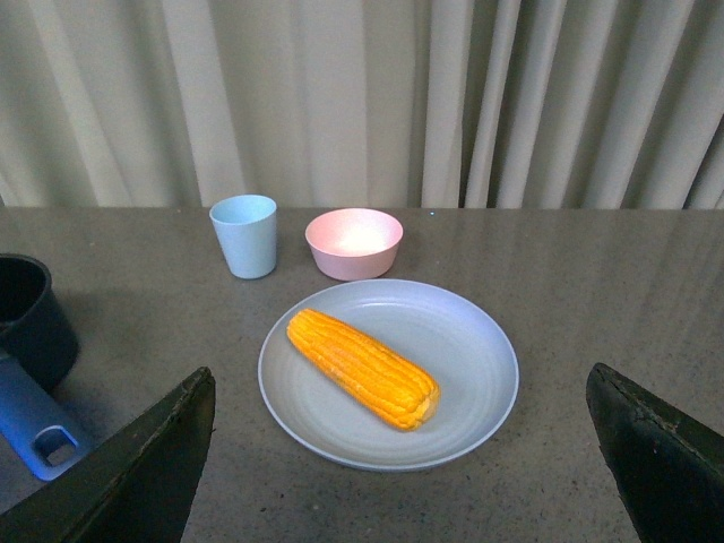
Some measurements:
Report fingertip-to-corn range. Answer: 0.258 m
